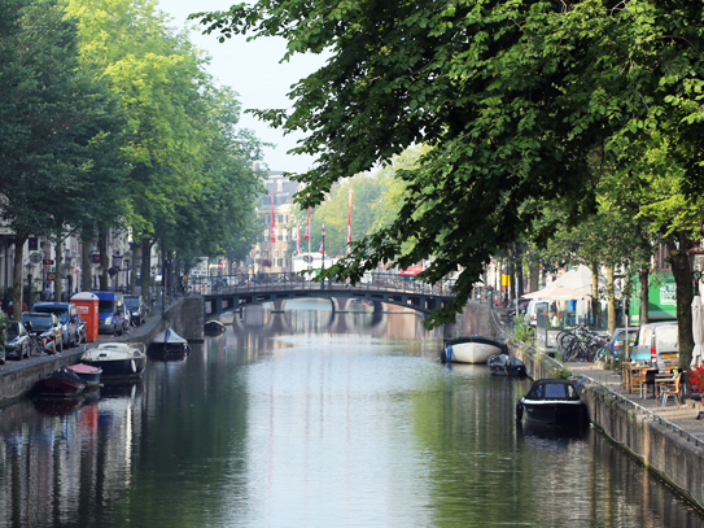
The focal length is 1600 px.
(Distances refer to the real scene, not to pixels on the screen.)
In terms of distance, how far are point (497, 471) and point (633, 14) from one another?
2016 centimetres

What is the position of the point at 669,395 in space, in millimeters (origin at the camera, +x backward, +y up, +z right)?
(-41872, -3407, 8263)

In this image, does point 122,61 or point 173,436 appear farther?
point 122,61

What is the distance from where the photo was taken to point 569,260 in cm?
6782

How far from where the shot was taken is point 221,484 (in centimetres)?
3481

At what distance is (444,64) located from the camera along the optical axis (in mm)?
19345

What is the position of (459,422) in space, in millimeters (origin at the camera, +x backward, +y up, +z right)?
(-49085, -4833, 3287)

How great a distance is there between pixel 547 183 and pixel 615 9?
239 cm

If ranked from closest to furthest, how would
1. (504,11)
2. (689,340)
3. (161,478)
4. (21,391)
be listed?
(504,11) → (161,478) → (689,340) → (21,391)

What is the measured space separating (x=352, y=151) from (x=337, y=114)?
497mm

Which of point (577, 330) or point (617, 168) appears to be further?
point (577, 330)

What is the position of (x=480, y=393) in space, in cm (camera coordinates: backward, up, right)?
(-6014, -485, 480)

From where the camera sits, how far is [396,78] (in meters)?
19.9

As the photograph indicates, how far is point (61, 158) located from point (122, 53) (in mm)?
16586

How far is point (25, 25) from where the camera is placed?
195ft

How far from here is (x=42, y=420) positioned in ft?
157

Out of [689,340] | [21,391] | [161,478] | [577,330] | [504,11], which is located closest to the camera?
[504,11]

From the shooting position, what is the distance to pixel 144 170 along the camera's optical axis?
77.9 m

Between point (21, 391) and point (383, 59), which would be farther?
point (21, 391)

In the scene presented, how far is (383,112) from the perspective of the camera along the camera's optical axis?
20.3 m

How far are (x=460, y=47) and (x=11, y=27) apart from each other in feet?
105

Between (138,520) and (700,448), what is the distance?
10376mm

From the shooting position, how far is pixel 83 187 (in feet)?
206
